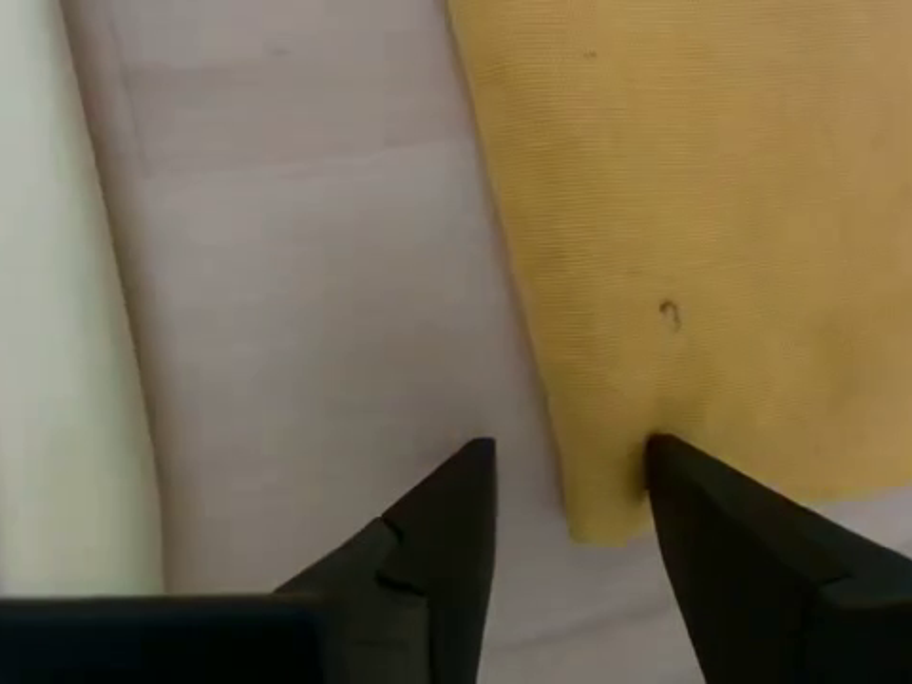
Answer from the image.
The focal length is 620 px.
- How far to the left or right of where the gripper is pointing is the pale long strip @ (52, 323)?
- My estimate is 7.4 centimeters left.
